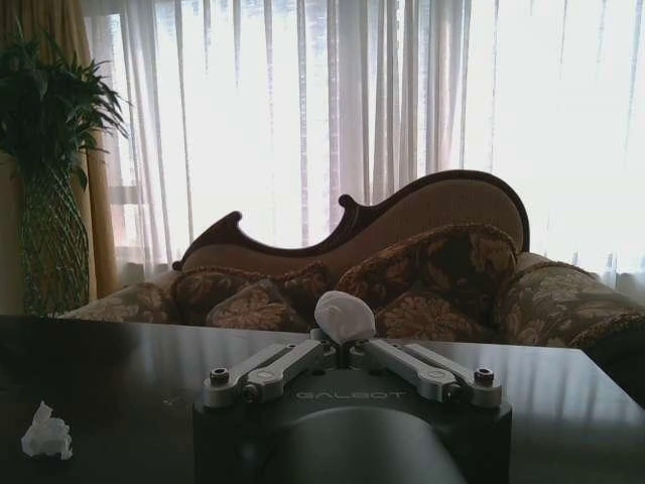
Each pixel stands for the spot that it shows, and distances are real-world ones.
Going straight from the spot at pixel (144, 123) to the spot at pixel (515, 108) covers 2.24 m.
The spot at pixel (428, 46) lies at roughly 2.20 m from the camera.
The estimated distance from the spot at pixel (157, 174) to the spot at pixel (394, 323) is 1.92 m.
